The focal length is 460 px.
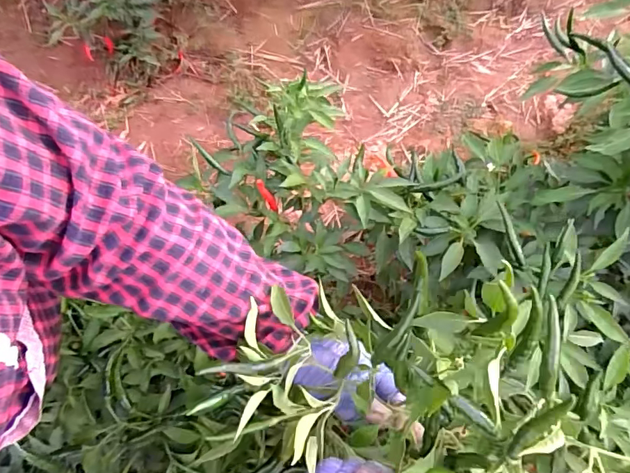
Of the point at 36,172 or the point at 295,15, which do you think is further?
the point at 295,15

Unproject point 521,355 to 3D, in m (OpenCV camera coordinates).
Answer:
(0.146, 0.084, 0.320)

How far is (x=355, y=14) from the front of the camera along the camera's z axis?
131.4 cm

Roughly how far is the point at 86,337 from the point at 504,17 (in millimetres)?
1372

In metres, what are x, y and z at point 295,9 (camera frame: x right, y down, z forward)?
(-0.054, -0.636, 1.291)

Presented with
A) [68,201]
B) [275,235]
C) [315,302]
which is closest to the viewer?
[68,201]

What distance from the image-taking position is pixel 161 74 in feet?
4.09

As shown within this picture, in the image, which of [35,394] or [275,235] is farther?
[275,235]

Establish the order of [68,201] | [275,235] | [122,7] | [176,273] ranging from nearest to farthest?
[68,201]
[176,273]
[275,235]
[122,7]

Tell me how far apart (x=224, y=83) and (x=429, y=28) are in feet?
2.01

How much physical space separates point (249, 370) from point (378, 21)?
123.5cm

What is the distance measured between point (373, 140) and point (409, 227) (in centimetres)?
75.3

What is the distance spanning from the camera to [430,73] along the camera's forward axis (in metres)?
1.30

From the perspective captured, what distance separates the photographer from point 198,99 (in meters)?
1.24

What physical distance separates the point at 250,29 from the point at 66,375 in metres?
1.07

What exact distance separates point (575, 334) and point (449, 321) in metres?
0.21

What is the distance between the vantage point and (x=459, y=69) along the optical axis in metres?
1.30

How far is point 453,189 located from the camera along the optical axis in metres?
0.58

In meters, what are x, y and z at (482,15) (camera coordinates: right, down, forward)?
(0.484, -0.639, 1.335)

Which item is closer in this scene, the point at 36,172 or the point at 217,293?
the point at 36,172

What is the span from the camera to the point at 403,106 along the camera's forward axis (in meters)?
1.26

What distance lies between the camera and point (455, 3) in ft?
4.39

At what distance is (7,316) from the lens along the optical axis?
27.3 centimetres
